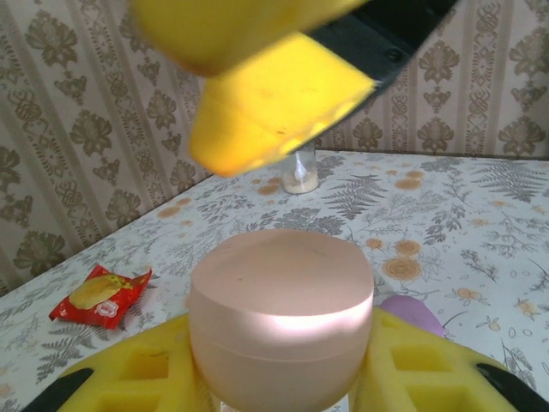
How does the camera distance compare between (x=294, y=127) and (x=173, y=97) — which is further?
(x=173, y=97)

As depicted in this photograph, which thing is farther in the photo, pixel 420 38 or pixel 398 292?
pixel 398 292

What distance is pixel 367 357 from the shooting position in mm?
62

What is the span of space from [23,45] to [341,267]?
21.99 inches

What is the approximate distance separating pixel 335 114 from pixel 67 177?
0.521 m

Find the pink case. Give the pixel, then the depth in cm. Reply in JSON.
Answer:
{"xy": [282, 300], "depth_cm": 5.8}

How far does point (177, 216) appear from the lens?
572mm

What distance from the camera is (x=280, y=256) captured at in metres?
0.075

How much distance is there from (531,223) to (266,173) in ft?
1.457

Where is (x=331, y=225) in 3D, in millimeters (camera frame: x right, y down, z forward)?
(76, 26, 468)

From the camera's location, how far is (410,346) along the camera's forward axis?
0.214 feet

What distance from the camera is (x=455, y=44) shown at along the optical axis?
0.572m

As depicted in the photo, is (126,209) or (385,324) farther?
(126,209)

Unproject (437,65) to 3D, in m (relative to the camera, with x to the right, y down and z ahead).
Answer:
(0.291, -0.257, 0.604)

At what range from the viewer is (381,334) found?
0.225ft

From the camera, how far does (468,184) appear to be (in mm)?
507

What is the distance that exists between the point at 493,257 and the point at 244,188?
41.9cm

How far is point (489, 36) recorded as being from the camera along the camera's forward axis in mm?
542
